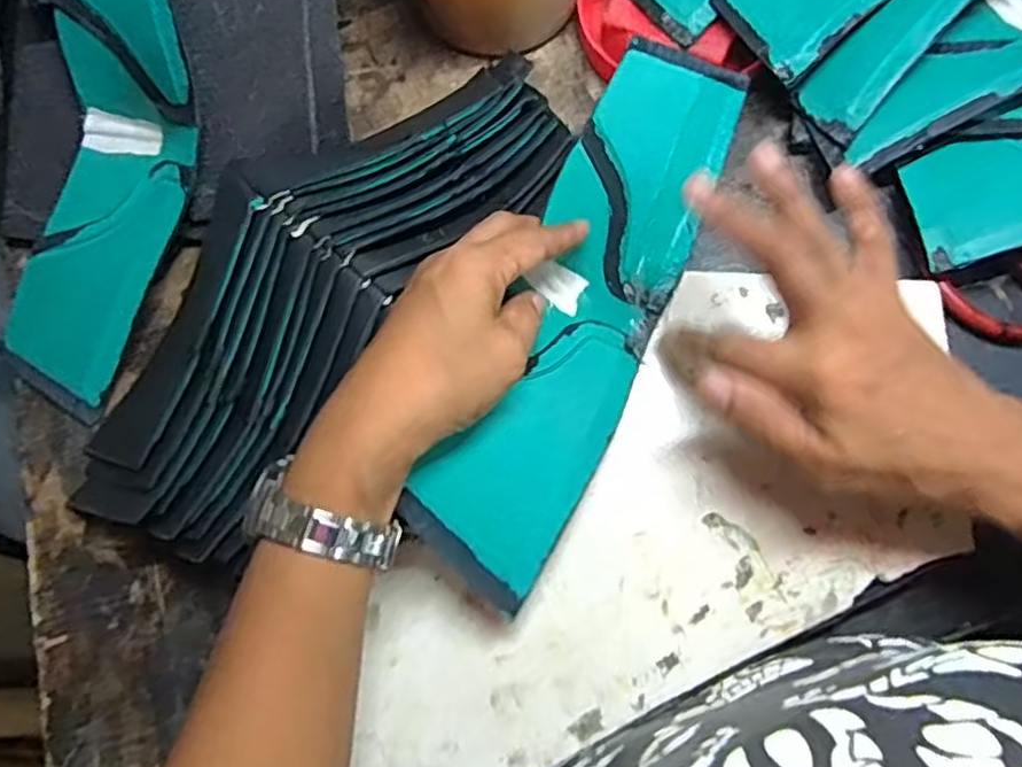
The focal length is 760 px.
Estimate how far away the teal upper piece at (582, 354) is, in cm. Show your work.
Opposite edges: (705, 64), (455, 572)
True size ≈ 27.4 cm
Size in the image = √((705 - 455)² + (572 - 64)²) = 566 px
Depth = focal length × true size / size in the image = 760 × 27.4 / 566 = 36.8 cm
